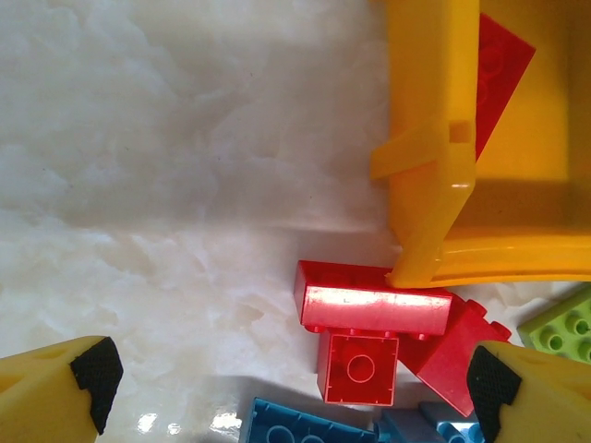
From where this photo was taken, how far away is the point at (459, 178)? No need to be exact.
Its depth is about 107 millimetres.
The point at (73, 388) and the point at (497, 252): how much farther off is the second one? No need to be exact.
About 66 millimetres further away.
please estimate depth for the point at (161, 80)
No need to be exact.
That's 174 millimetres.
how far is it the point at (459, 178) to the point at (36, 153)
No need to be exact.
181 millimetres or so.
